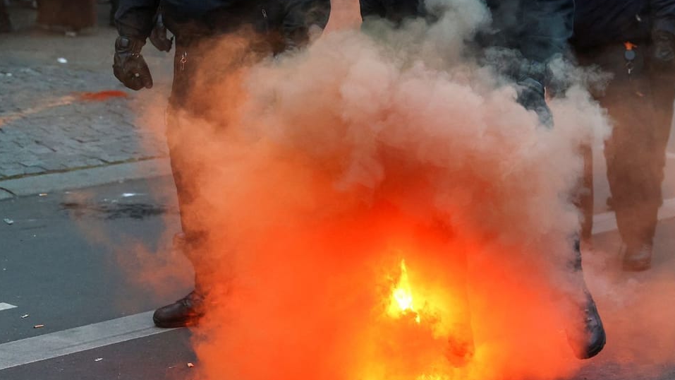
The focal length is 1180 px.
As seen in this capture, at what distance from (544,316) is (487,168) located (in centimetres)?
65

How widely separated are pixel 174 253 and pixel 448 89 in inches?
101

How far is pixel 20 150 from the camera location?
7721 mm

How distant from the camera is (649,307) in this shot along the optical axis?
4.98 meters

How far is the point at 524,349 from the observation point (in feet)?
13.4

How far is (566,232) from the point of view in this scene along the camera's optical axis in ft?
12.8

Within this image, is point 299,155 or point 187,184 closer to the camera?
point 299,155

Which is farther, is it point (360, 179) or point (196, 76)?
point (196, 76)

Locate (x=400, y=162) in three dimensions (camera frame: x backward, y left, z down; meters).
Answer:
(-3.64, -0.20, -0.09)

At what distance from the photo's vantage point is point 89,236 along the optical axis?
6.05 m

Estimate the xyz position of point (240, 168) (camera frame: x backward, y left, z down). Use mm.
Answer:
(-3889, 319, -71)

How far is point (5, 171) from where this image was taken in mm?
7272

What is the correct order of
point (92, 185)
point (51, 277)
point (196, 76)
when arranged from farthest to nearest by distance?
point (92, 185), point (51, 277), point (196, 76)

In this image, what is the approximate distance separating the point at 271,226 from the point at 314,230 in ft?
0.47

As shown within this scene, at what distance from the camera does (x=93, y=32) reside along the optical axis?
12.1 metres

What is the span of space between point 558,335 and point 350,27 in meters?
1.40

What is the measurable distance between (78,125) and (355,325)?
5104 millimetres

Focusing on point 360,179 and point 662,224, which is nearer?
point 360,179

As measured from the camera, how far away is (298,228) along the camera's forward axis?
12.3 ft

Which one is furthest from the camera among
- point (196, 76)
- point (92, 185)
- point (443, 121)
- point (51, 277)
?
point (92, 185)

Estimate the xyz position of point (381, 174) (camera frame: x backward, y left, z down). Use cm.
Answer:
(-364, -14, -5)

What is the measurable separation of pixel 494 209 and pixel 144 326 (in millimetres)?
1695

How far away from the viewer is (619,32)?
5357mm
